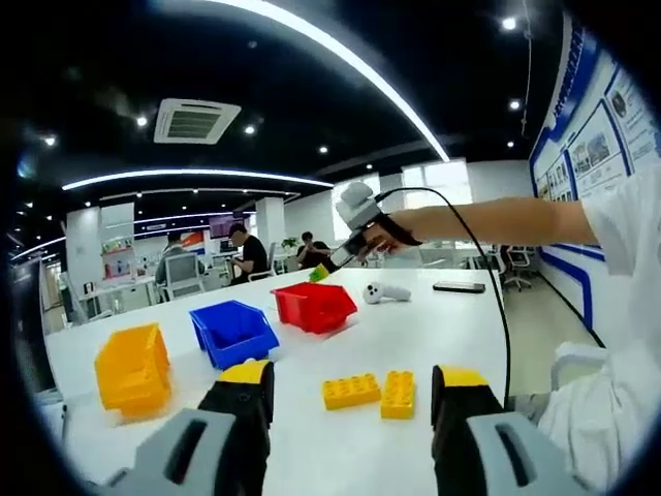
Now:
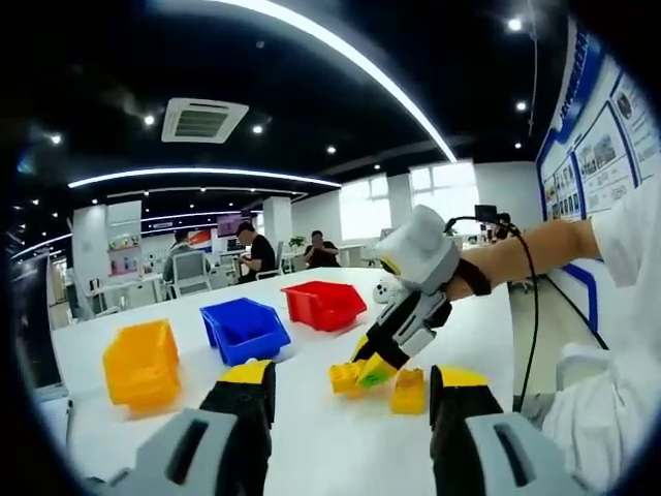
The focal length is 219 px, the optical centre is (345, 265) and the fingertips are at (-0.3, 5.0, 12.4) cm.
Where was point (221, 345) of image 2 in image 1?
[209, 349]
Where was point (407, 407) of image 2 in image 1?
[398, 412]
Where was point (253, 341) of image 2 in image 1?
[241, 344]
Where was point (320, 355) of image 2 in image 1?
[311, 358]
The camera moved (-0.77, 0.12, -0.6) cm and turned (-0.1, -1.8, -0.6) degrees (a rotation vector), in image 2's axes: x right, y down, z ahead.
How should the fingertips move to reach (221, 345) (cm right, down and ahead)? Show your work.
In image 1: (209, 349)
Lens distortion: too large to triangulate
Estimated depth ~ 27.0 cm
Right of the camera ~ -18.3 cm
Down from the camera ~ 11.8 cm
From the fingertips = (right, down, depth) - fingertips = (-18.3, 11.8, 27.0) - (-0.3, 5.0, 12.4) = (-18.0, 6.8, 14.6) cm
Between the fingers? no
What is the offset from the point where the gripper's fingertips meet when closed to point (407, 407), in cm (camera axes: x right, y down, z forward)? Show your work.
In image 1: (398, 412)
Lens distortion: too large to triangulate
Estimated depth ~ 18.3 cm
Right of the camera ~ 6.3 cm
Down from the camera ~ 14.5 cm
From the fingertips = (right, down, depth) - fingertips = (6.3, 14.5, 18.3) - (-0.3, 5.0, 12.4) = (6.6, 9.5, 5.9) cm
Between the fingers? no
